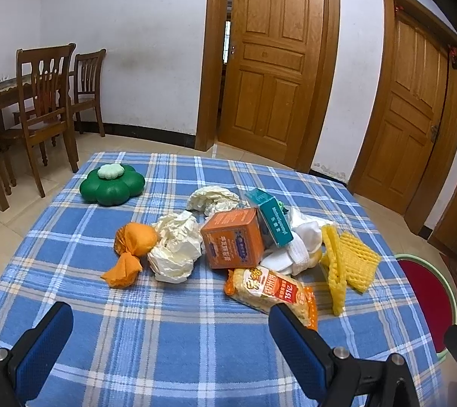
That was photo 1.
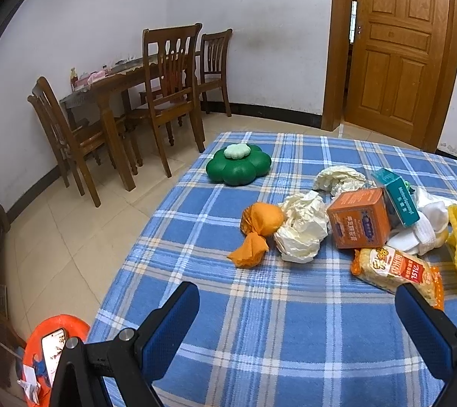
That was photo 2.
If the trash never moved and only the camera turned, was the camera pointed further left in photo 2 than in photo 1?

Yes.

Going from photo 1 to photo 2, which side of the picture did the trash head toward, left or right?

Right.

